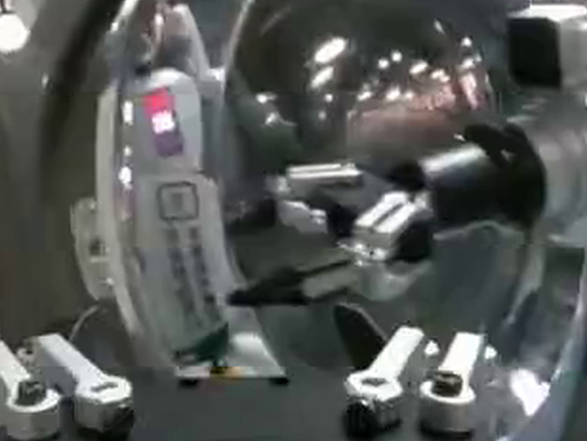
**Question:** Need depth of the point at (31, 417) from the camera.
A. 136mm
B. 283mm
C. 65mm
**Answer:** A. 136mm

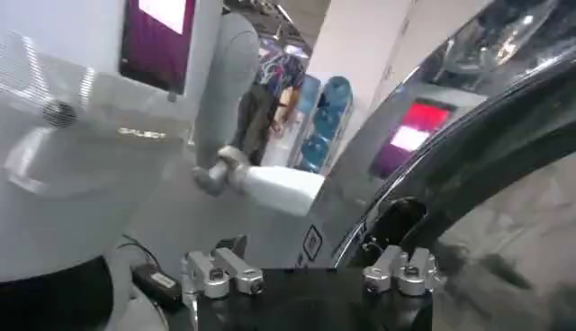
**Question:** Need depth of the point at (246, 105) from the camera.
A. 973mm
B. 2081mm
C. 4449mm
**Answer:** B. 2081mm

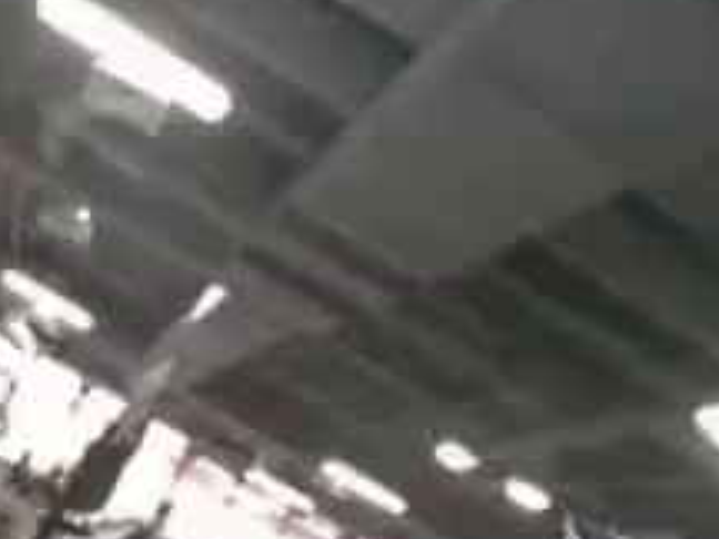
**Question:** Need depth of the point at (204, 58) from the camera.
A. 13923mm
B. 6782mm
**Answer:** B. 6782mm

